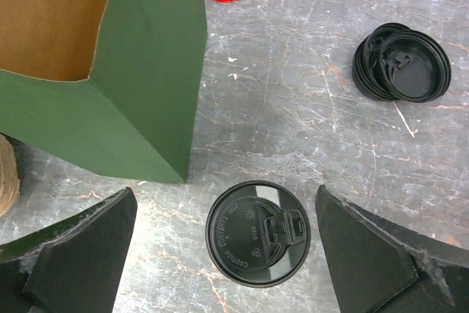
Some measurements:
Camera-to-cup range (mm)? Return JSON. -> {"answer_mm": 263}
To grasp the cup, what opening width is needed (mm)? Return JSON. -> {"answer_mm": 86}
